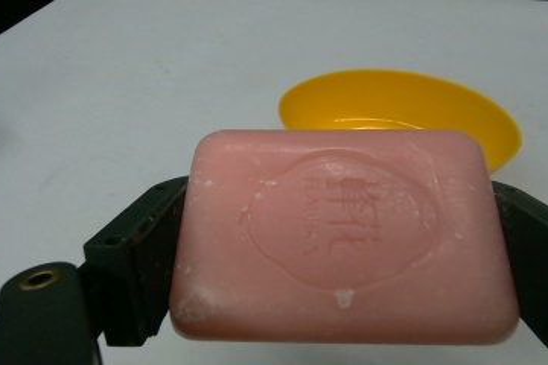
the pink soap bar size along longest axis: 7 cm.
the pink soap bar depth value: 7 cm.
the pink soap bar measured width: 5 cm.
